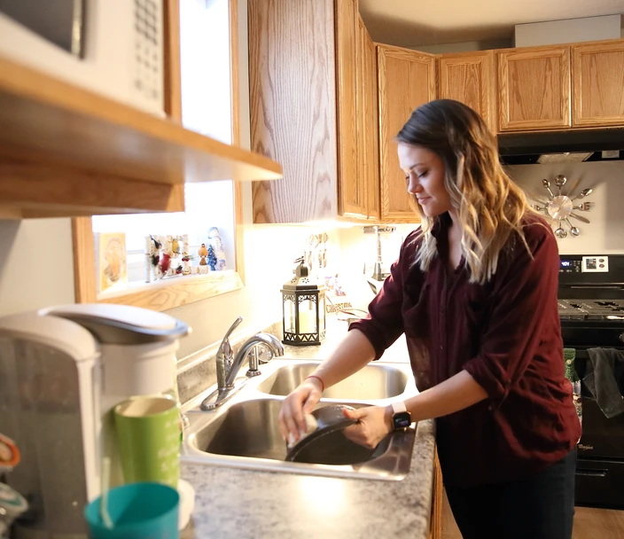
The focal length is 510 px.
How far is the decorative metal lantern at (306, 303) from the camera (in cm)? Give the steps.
Endpoints: (302, 260), (304, 345)
Real span: about 33.7 cm
Apparent span = sqrt((304 - 302)^2 + (345 - 260)^2) = 85 px
Depth = focal length * real span / apparent span = 510 * 33.7 / 85 = 202.2 cm
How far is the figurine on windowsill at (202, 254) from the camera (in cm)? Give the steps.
Endpoints: (203, 243), (203, 265)
Real span: about 7.1 cm
Apparent span = 265 - 243 = 22 px
Depth = focal length * real span / apparent span = 510 * 7.1 / 22 = 164.6 cm
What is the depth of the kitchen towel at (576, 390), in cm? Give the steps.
Endpoints: (569, 347), (581, 424)
Real span: about 39.7 cm
Apparent span = sqrt((581 - 569)^2 + (424 - 347)^2) = 78 px
Depth = focal length * real span / apparent span = 510 * 39.7 / 78 = 259.6 cm
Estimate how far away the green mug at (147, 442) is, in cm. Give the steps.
Endpoints: (147, 396), (147, 481)
Real span: about 10.9 cm
Apparent span = 481 - 396 = 85 px
Depth = focal length * real span / apparent span = 510 * 10.9 / 85 = 65.4 cm
